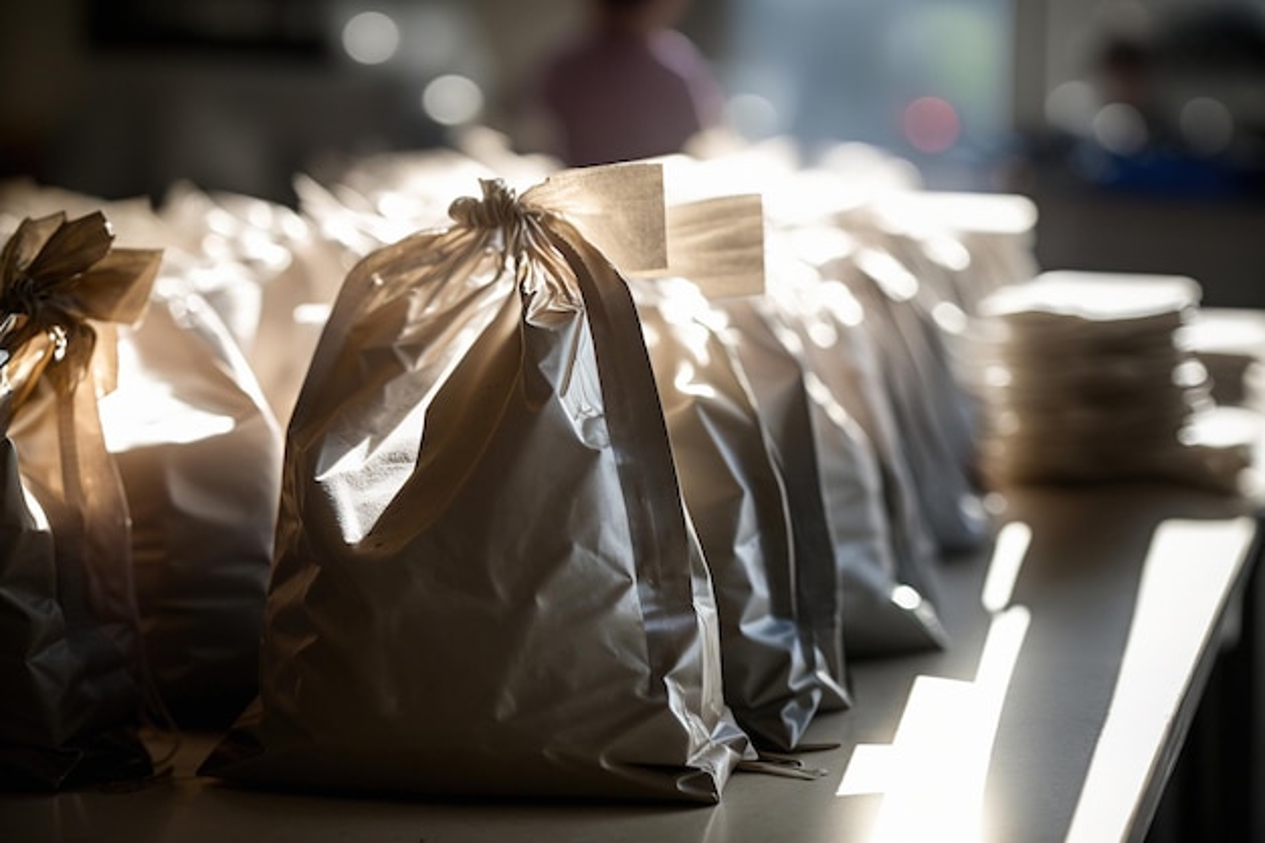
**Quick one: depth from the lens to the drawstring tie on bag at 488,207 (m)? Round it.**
The drawstring tie on bag at 488,207 sits about 1.5 m away.

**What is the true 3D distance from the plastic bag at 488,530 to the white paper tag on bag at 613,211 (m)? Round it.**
I'd say 0.2 m.

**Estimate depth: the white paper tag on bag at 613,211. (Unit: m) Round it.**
The camera is 1.4 m from the white paper tag on bag at 613,211.

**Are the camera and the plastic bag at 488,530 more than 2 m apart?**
no

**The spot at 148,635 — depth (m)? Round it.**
I'd estimate 1.5 m.

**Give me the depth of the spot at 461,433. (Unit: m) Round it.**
Close to 1.4 m.

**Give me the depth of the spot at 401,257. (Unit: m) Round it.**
The spot at 401,257 sits about 1.5 m away.

